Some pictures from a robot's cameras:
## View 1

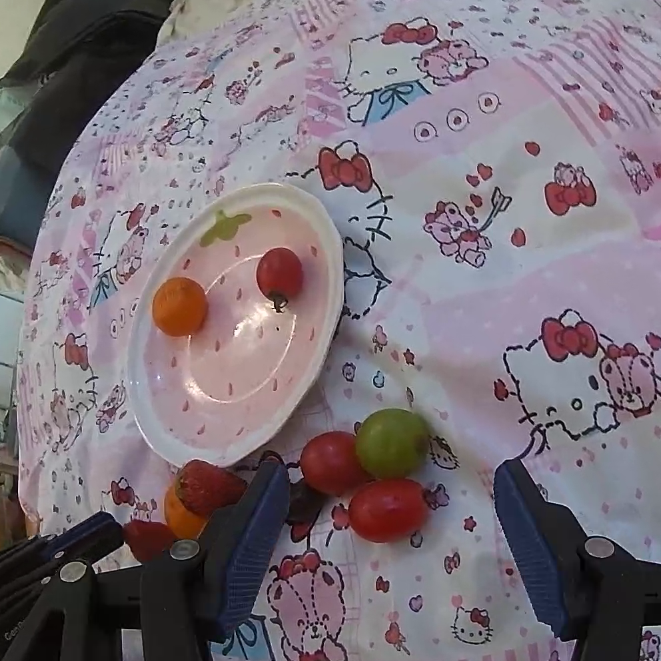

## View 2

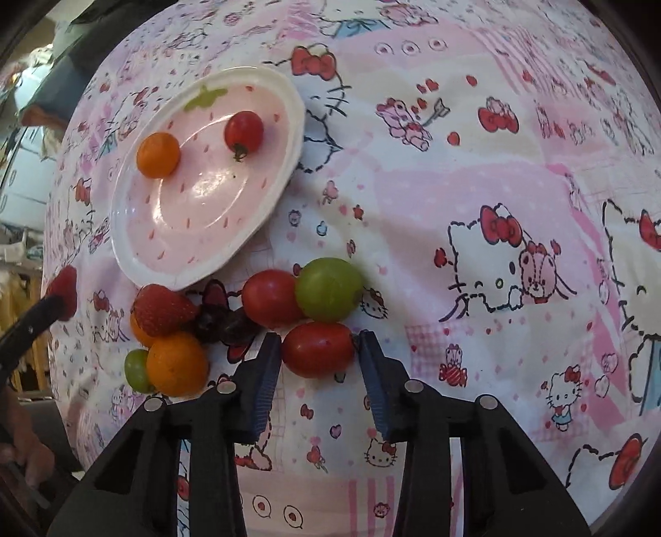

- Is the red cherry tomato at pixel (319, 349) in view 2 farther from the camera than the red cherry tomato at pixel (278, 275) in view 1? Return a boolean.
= False
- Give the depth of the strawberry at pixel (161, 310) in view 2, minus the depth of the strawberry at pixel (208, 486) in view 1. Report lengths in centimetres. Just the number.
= -6.6
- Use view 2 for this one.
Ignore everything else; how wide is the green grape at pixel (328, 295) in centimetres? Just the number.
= 3.2
